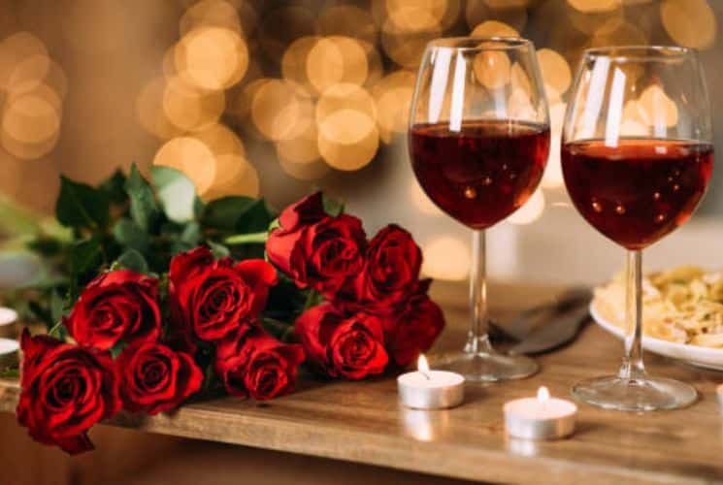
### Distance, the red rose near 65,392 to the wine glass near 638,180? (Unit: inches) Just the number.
13.3

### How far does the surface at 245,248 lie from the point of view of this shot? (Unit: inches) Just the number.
44.1

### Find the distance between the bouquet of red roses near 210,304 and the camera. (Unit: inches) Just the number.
36.2

